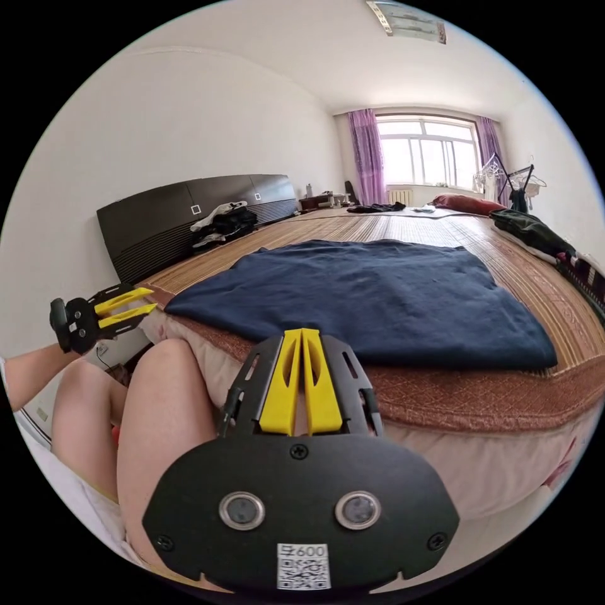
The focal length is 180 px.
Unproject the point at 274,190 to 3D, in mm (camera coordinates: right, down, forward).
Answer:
(-368, -1575, 2007)

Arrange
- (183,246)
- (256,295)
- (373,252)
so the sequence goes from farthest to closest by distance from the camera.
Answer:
(183,246), (373,252), (256,295)

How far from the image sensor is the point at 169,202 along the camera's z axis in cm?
105.2

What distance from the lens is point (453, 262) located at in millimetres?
317

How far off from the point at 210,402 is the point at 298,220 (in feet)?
4.503

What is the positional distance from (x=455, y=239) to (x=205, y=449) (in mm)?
769

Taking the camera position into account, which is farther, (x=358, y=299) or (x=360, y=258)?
(x=360, y=258)

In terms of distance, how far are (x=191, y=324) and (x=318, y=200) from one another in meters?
2.814

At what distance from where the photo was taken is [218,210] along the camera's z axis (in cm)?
103.6

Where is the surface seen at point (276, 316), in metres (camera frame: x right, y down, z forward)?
(-0.040, 0.009, 0.271)

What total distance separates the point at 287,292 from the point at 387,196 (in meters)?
4.727

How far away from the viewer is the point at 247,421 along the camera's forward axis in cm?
5.7

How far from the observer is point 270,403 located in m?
0.066

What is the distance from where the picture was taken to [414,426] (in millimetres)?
114

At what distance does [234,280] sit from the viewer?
42.9 centimetres

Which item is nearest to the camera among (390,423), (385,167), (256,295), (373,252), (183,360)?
(390,423)

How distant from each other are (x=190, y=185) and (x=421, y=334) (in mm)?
1899

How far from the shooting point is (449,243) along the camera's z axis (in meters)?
0.434

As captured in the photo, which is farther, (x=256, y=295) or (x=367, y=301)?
(x=256, y=295)

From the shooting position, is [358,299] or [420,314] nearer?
[420,314]

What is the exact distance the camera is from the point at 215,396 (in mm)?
228

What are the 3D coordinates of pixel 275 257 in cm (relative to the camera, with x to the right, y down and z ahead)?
(-8.1, -16.2, 52.2)

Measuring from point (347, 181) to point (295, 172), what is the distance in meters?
2.197
